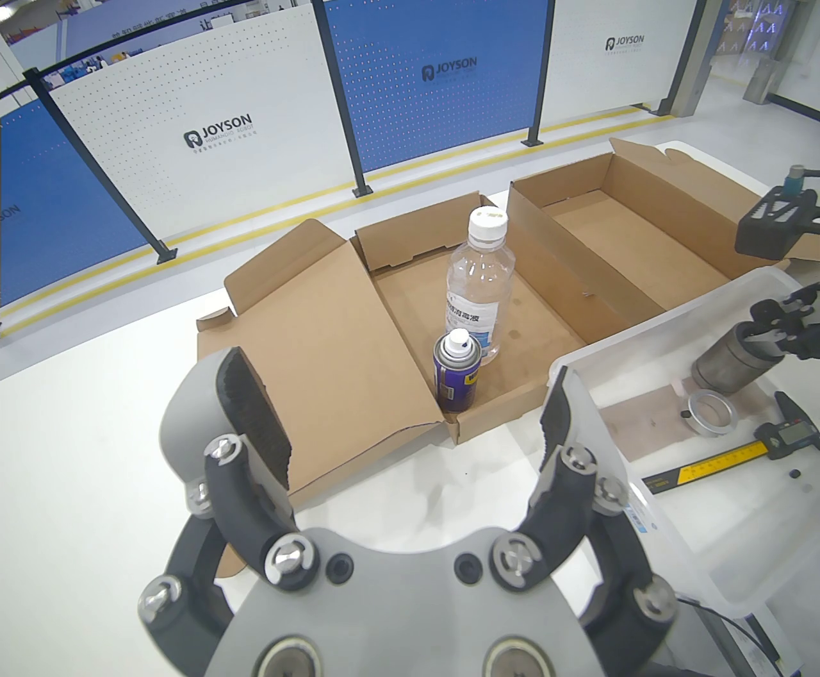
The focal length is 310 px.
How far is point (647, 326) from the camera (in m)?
0.270
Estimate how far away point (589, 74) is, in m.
2.146
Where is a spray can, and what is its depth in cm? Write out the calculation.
Location: (457, 353)
Edges: (434, 370), (477, 370)
Span in pixels = 477 - 434 = 43 px
True span ≈ 3.9 cm
Depth = focal length * true span / span in pixels = 310 * 3.9 / 43 = 28.1 cm
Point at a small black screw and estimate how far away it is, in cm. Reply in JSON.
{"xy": [468, 567], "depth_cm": 6.1}
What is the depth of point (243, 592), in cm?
26.6
